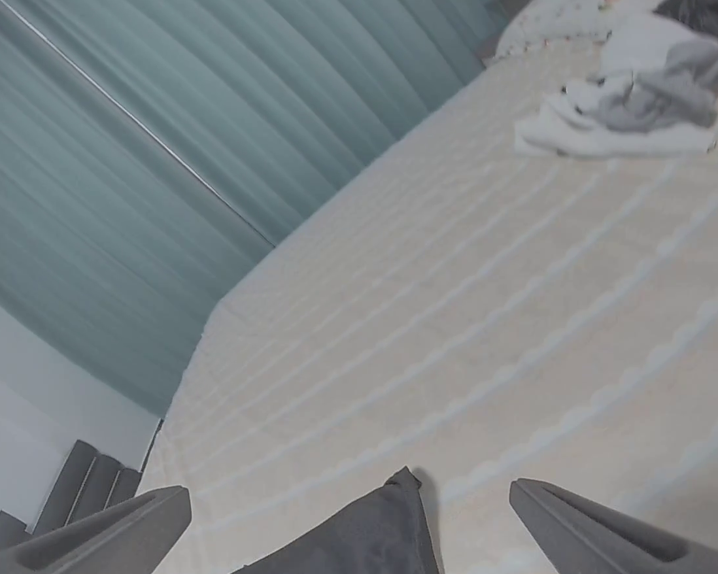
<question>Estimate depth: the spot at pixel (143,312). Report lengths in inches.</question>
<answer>70.9 inches</answer>
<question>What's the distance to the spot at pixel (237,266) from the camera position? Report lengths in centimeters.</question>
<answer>174.9 centimeters</answer>
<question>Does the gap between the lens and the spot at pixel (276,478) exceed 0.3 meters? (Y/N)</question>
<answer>Y</answer>
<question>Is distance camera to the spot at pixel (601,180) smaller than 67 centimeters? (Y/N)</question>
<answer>Y</answer>
